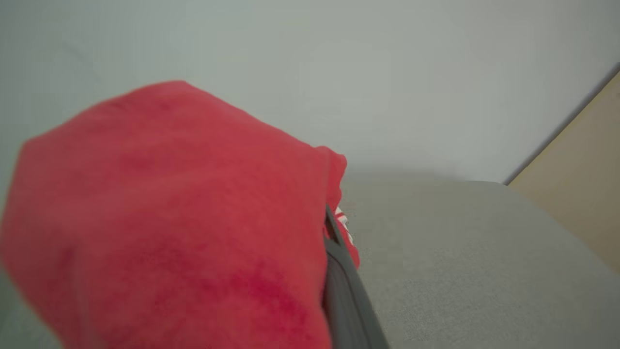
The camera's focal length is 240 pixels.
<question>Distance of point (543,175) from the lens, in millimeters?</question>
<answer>It's 731 millimeters away.</answer>
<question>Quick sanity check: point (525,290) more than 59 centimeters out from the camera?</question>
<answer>no</answer>
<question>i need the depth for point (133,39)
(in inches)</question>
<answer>12.3 inches.</answer>
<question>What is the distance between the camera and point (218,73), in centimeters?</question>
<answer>I'd say 36.7 centimeters.</answer>
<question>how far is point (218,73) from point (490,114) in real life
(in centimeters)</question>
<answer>It comes to 60.3 centimeters.</answer>
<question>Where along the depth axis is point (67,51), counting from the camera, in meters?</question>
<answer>Roughly 0.300 meters.</answer>
